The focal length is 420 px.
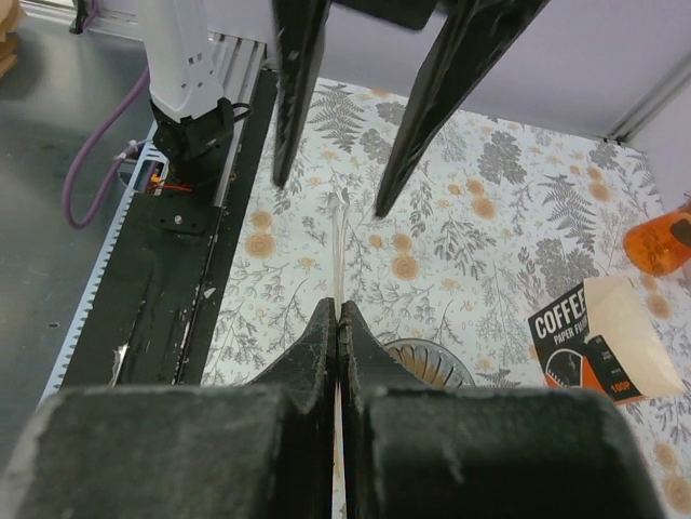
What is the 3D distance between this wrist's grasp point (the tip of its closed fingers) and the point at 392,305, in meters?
0.422

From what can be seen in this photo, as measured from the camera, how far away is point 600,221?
0.705 metres

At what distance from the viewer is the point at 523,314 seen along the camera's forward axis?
1.948 feet

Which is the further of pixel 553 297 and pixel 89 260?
pixel 553 297

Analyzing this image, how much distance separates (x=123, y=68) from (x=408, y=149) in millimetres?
693

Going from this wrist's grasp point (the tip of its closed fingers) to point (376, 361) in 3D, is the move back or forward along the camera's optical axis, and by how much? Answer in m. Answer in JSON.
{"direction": "back", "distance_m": 0.058}

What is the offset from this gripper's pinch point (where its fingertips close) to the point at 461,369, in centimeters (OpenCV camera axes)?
(10.5, 7.7, 21.9)

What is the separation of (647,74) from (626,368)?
599 mm

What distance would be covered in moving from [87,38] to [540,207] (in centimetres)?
79.2

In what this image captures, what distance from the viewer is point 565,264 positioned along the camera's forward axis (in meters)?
0.649

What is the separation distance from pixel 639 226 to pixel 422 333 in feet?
1.416

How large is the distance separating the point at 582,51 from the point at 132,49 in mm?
761

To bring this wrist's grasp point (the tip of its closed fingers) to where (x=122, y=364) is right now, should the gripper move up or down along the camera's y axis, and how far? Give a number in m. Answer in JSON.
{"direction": "down", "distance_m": 0.097}

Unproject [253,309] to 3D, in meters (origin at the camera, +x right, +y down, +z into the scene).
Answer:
(-0.113, 0.061, 0.527)

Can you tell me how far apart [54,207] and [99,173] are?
2.86 inches

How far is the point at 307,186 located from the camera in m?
0.629

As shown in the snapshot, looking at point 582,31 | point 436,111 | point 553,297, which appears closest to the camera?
point 436,111

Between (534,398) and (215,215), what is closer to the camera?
(534,398)

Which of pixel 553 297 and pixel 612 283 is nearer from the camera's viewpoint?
pixel 612 283

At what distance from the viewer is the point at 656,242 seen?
65.7 centimetres

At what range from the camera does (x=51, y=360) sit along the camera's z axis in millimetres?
456

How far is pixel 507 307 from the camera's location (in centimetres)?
59.4

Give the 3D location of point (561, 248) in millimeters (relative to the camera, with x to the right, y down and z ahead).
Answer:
(344, -20, 662)

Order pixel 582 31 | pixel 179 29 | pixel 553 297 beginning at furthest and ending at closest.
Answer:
pixel 582 31 → pixel 553 297 → pixel 179 29

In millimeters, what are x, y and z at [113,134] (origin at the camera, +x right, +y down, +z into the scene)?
(-333, -183, 608)

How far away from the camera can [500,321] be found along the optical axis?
0.582 meters

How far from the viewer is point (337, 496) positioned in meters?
0.102
